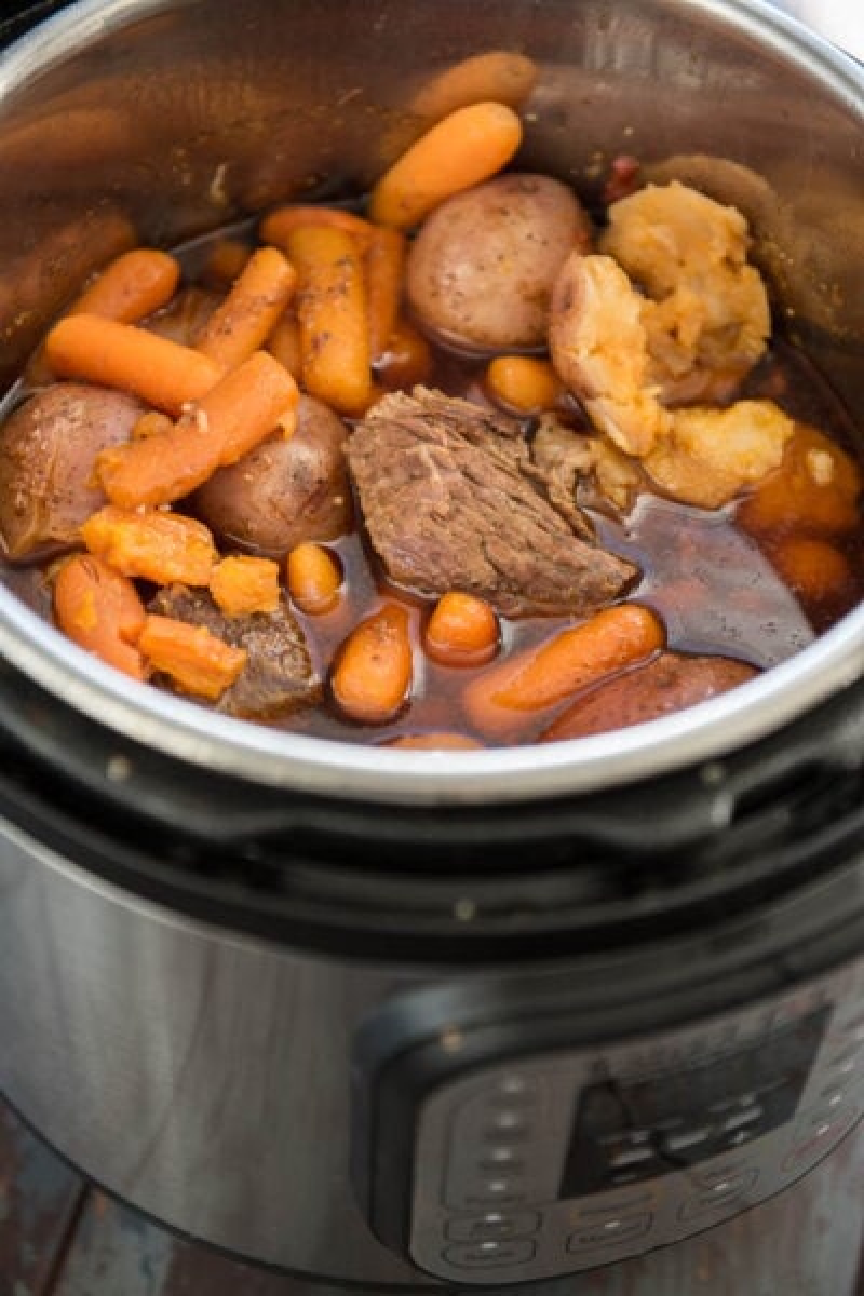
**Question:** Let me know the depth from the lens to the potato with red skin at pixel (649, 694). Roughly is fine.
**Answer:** 62 cm.

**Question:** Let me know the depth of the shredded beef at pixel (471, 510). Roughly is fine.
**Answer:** 68 cm.

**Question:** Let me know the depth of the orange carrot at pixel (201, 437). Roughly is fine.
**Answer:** 66 cm.

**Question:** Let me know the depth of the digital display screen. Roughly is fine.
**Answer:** 56 cm.

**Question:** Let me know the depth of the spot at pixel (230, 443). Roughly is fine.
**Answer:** 67 cm.

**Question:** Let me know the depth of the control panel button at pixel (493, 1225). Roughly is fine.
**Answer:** 59 cm.

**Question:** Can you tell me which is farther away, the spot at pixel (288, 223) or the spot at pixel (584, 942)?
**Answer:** The spot at pixel (288, 223).

